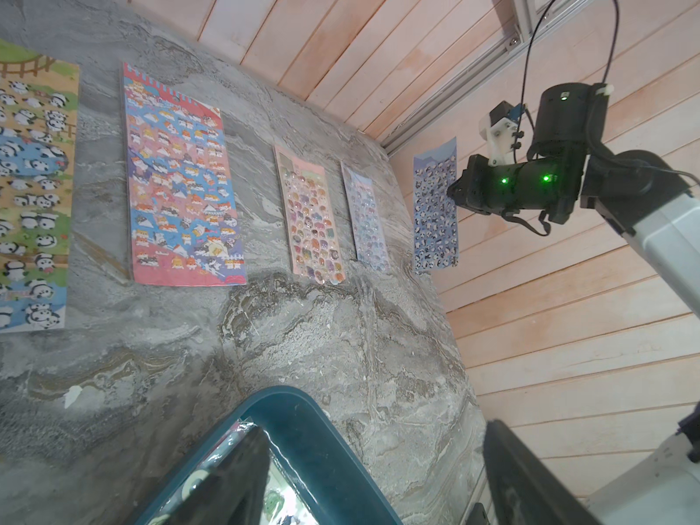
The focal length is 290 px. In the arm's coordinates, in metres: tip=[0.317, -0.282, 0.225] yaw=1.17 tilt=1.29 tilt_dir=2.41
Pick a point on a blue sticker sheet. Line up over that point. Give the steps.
Blue sticker sheet: at (435, 213)
Where the gripper would land: (183, 472)
Error right in the image ≈ 0.217 m
Error up in the image ≈ 0.332 m
Image right, in the arm's axes = (cos(yaw), sin(yaw)) = (cos(1.17), sin(1.17)) = (0.390, 0.921)
Image up, in the arm's axes = (-sin(yaw), cos(yaw)) = (-0.921, 0.390)
Move = error right × image right + error up × image up = 0.217 × (0.390, 0.921) + 0.332 × (-0.921, 0.390) = (-0.221, 0.329) m
New position = tip + move = (0.317, -0.282) + (-0.221, 0.329) = (0.096, 0.047) m
Length of the move = √((-0.221)² + 0.329²) = 0.396 m
Lined up before moving (within 0.02 m)? 0.396 ≥ 0.02, so no
